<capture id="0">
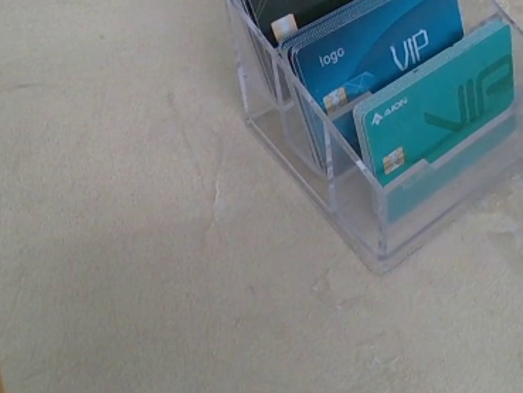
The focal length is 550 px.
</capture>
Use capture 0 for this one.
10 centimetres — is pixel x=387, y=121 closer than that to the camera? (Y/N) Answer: N
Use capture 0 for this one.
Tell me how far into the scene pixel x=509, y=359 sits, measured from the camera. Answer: 21.8 centimetres
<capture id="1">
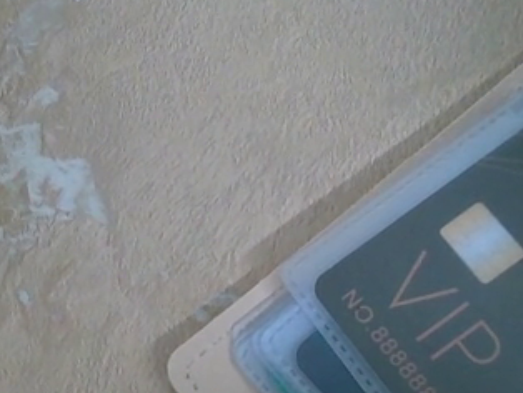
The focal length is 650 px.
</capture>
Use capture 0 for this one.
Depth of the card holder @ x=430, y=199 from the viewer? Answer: 23.8 centimetres
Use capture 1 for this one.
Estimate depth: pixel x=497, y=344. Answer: 10.5 centimetres
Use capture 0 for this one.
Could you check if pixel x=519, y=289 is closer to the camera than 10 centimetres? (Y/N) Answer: N
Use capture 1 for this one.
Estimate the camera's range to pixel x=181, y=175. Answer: 12.2 centimetres
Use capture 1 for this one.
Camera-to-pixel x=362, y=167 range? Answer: 12.4 centimetres
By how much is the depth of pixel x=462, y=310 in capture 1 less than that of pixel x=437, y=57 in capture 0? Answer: 11.1 centimetres
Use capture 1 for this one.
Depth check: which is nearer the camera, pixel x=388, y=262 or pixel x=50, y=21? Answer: pixel x=388, y=262
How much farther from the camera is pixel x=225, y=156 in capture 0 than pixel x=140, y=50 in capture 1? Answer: 12.4 centimetres
